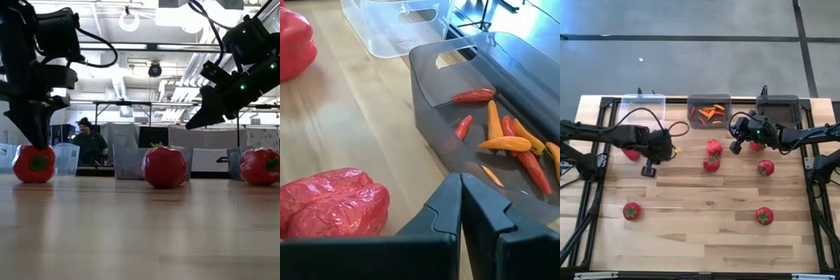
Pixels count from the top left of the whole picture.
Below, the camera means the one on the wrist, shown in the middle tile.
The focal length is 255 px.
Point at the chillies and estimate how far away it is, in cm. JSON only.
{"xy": [517, 147], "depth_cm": 25.7}
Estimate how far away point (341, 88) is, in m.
0.316
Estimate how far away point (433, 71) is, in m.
0.283
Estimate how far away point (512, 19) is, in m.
2.673
